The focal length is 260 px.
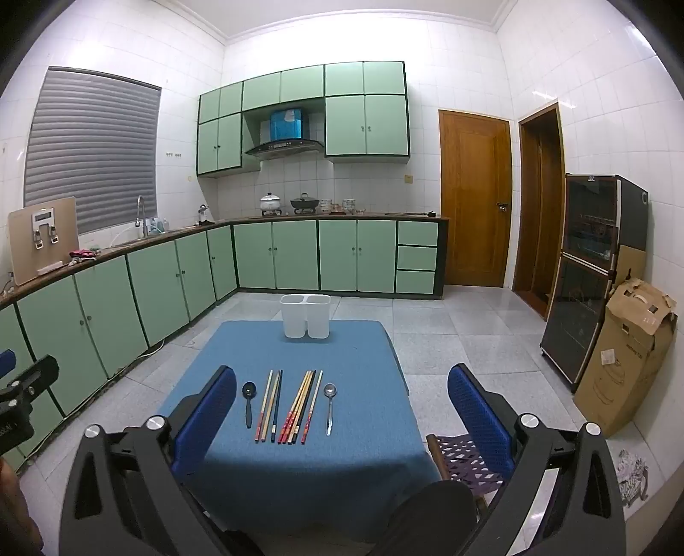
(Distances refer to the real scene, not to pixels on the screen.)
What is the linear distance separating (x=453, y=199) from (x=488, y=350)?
1.779 m

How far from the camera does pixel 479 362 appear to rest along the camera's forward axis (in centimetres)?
147.1

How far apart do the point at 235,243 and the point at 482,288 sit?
2.824 m

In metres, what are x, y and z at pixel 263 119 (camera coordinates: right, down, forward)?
(-0.926, -2.029, 2.519)

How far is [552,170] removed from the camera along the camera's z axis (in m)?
2.037

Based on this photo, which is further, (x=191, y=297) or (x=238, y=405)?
(x=191, y=297)

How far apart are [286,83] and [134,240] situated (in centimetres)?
210.7

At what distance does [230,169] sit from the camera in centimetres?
245.8

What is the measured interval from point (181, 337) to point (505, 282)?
11.451 feet

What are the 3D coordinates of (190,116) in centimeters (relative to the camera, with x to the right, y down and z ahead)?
(-175.0, -200.3, 213.6)

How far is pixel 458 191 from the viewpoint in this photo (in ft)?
8.442

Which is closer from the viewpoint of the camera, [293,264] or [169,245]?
[169,245]

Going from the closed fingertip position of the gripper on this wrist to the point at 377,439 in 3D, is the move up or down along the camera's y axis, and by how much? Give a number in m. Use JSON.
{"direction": "down", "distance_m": 0.247}

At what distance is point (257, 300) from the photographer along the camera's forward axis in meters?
2.543

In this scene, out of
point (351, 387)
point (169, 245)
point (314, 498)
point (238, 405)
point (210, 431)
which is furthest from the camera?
point (169, 245)

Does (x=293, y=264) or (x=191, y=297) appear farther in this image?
(x=293, y=264)

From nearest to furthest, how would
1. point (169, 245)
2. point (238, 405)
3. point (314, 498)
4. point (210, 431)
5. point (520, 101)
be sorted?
point (210, 431)
point (314, 498)
point (238, 405)
point (169, 245)
point (520, 101)

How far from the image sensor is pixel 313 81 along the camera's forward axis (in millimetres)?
1990

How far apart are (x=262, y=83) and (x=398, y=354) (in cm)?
292.2

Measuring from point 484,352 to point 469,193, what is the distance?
6.122 feet

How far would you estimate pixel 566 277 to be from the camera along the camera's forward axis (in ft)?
3.905

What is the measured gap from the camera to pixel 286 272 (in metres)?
2.628

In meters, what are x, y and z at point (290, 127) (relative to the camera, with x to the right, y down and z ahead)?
(-0.546, -1.727, 2.337)

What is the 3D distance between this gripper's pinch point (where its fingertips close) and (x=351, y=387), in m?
0.505

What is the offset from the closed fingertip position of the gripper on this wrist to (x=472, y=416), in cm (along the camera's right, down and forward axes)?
(5.3, 1.5, -3.9)

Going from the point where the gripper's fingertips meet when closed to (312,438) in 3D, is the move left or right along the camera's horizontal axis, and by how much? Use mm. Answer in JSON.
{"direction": "left", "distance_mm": 58}

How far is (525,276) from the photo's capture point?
2.603 m
